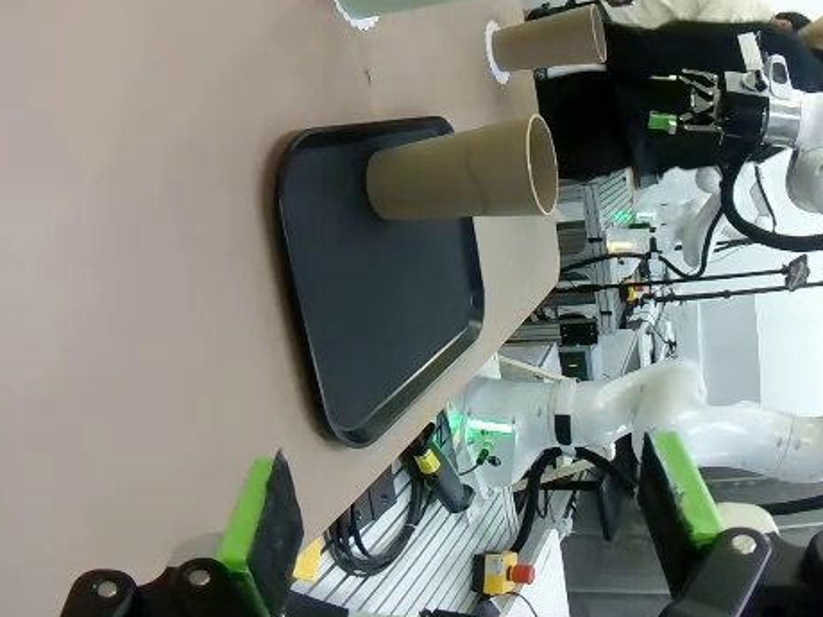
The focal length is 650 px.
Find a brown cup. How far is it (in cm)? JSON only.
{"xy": [496, 170], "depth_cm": 51.8}
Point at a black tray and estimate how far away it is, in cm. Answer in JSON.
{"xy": [385, 290], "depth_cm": 59.4}
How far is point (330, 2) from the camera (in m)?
0.55
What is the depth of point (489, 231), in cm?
85.8
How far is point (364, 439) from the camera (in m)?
0.51
